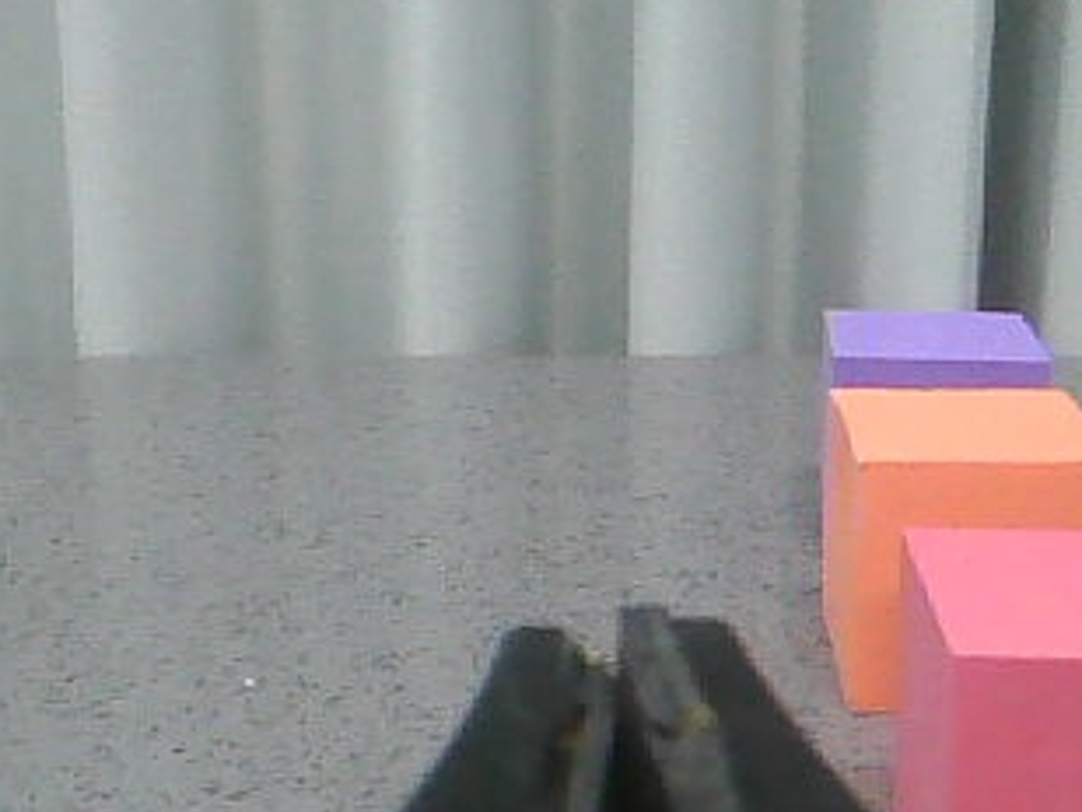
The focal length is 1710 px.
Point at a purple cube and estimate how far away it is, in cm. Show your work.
Location: (873, 351)
Opposite edges: (828, 350), (1048, 350)
Size in pixels = 1048 − 828 = 220 px
Actual size ≈ 6.3 cm
Distance from the camera = focal length × actual size / size in pixels = 1710 × 6.3 / 220 = 49.0 cm
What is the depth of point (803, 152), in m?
0.735
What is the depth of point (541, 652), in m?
0.108
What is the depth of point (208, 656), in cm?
42.9
